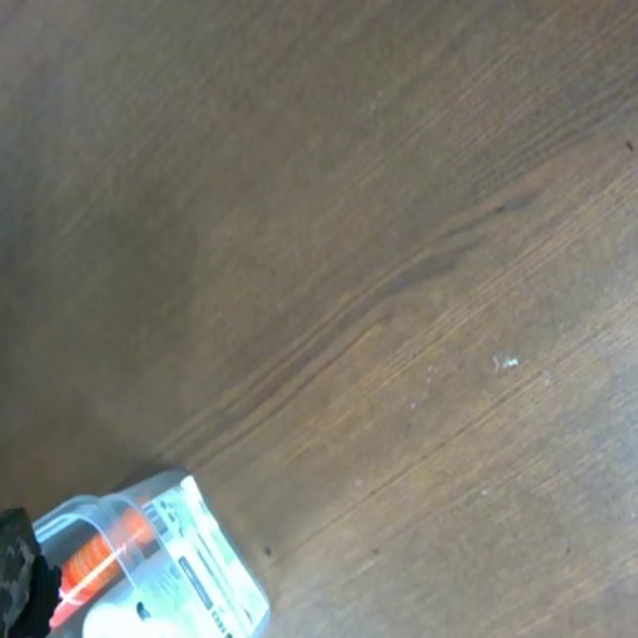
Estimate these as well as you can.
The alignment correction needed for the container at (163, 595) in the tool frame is 78 millimeters to the left and 168 millimeters down.
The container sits 287 millimeters from the camera.
